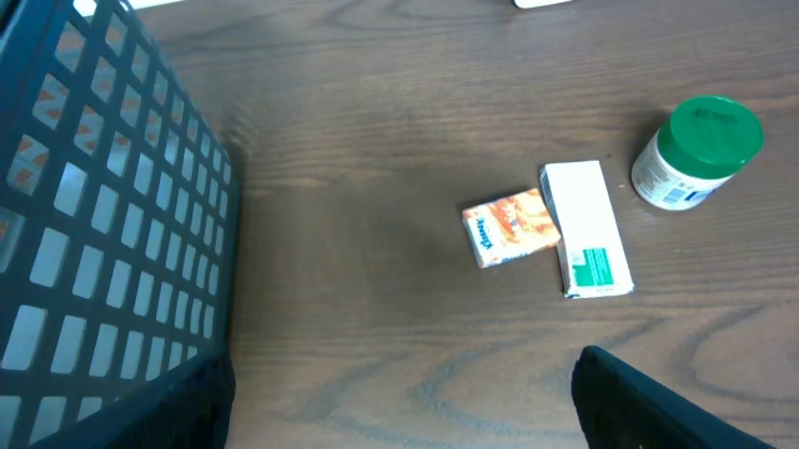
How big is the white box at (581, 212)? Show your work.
True span: about 12.4 cm
Endpoints: (571, 163), (600, 295)
Span in the image = sqrt((600 - 571)^2 + (295 - 163)^2) = 135 px
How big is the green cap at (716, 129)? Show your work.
True span: about 6.8 cm
Endpoints: (678, 169), (741, 105)
Span in the image = sqrt((741 - 678)^2 + (169 - 105)^2) = 90 px
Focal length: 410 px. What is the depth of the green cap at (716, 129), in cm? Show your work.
Depth = focal length * true span / span in the image = 410 * 6.8 / 90 = 31.0 cm
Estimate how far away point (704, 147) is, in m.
0.31
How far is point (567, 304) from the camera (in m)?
0.35
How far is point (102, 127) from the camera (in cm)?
22.3
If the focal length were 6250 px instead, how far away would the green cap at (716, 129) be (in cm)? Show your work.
Depth = focal length * true span / span in the image = 6250 * 6.8 / 90 = 472.2 cm
